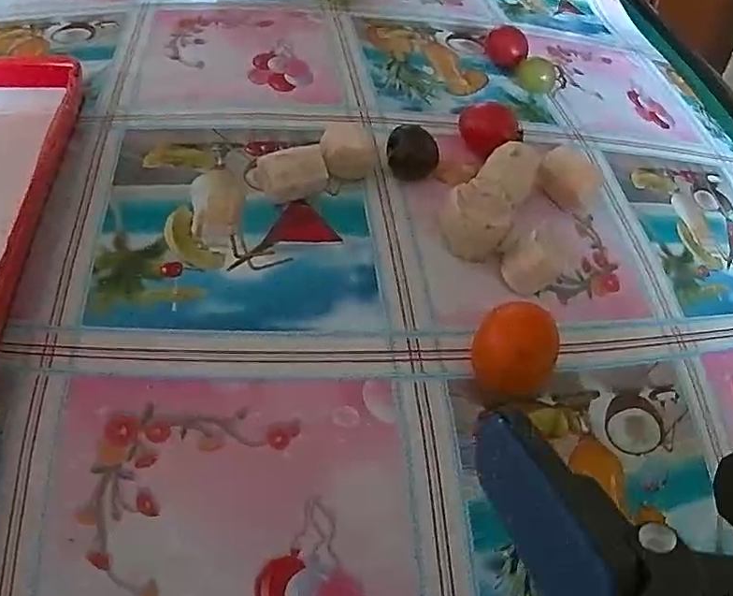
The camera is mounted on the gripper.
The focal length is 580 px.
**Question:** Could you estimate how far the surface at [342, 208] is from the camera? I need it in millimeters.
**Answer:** 268

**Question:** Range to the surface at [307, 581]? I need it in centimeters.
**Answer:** 16.9

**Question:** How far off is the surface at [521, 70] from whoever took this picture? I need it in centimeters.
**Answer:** 35.9

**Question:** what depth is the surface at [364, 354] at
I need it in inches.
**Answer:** 8.8

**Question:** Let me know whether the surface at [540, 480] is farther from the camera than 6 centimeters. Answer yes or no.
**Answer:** yes

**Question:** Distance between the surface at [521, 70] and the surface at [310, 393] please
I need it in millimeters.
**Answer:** 270

